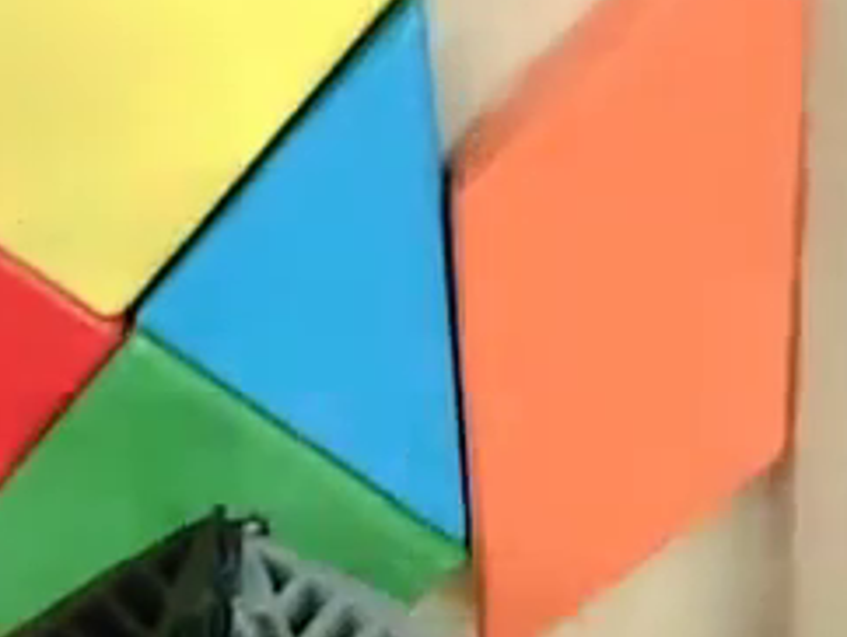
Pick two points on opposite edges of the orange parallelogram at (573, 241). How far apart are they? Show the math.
Physical span ≈ 2.6 cm
Edges: (452, 236), (798, 251)
Apparent span = √((798 - 452)² + (251 - 236)²) = 346 px
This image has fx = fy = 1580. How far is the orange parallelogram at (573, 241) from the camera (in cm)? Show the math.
Depth = focal length × physical span / apparent span = 1580 × 2.6 / 346 = 11.9 cm
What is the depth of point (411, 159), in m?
0.117
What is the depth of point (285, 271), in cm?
12.2
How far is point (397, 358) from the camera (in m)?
0.126
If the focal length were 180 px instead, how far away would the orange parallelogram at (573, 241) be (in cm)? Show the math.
Depth = focal length × physical span / apparent span = 180 × 2.6 / 346 = 1.4 cm
